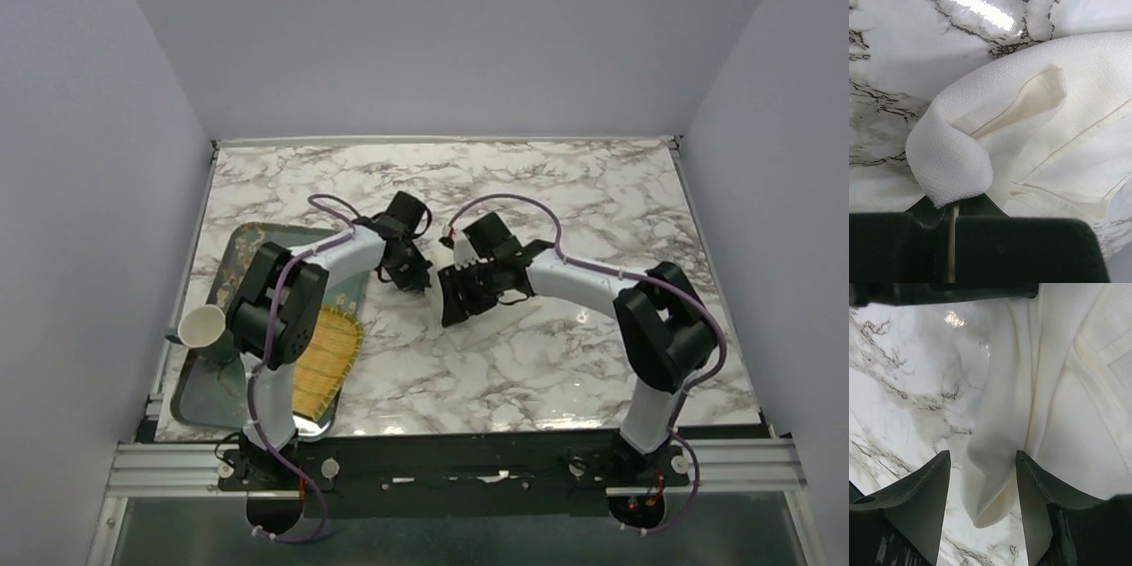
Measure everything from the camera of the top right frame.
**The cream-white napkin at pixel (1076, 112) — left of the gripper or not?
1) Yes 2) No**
2

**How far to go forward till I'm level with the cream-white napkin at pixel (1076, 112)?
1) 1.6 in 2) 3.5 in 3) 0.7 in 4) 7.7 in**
1

